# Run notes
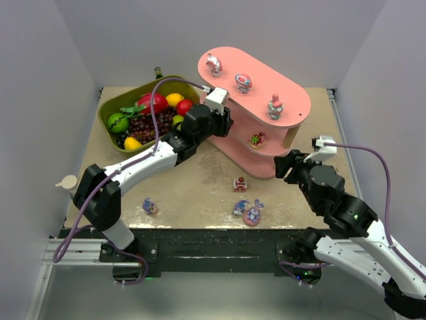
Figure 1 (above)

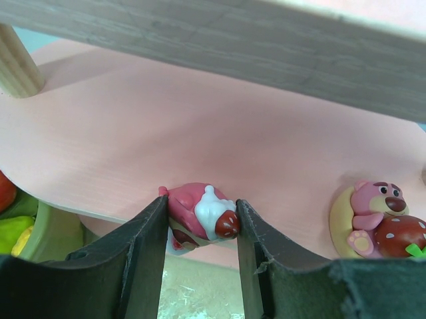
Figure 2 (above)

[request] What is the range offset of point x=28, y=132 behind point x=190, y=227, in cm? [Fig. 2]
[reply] 7.0 cm
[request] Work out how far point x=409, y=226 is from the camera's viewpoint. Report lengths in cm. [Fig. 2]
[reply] 14.7 cm
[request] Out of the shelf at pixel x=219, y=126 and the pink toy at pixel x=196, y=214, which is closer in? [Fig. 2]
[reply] the pink toy
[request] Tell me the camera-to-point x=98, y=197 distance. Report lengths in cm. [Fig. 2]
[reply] 17.9 cm
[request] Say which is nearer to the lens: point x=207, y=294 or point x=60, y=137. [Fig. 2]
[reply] point x=60, y=137
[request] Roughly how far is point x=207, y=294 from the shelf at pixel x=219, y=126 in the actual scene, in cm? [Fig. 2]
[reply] 23.4 cm
